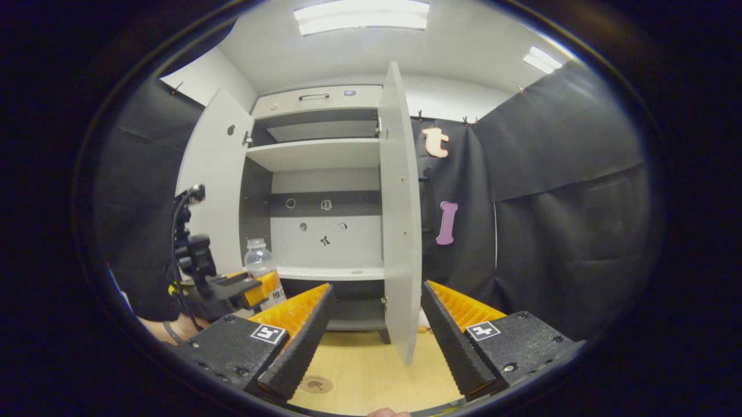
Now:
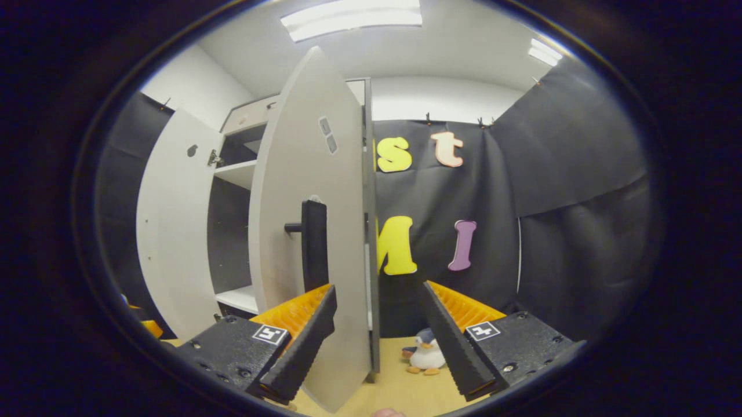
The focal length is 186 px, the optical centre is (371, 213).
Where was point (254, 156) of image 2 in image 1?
[275, 140]
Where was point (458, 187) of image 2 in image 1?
[443, 174]
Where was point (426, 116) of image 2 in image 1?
[419, 113]
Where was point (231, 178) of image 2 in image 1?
[257, 158]
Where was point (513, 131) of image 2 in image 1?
[494, 129]
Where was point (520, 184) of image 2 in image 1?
[496, 174]
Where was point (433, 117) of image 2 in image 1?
[425, 115]
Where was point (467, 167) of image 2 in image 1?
[451, 158]
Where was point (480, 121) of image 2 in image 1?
[465, 120]
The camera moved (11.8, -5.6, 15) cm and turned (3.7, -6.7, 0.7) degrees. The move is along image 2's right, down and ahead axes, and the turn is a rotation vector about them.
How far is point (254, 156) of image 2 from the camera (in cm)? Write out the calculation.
In image 1: (275, 140)
Lens distortion: too large to triangulate
Estimated depth ≈ 63.0 cm
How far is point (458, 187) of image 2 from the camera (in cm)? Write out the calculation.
In image 1: (443, 174)
Lens distortion: too large to triangulate
Estimated depth ≈ 91.3 cm
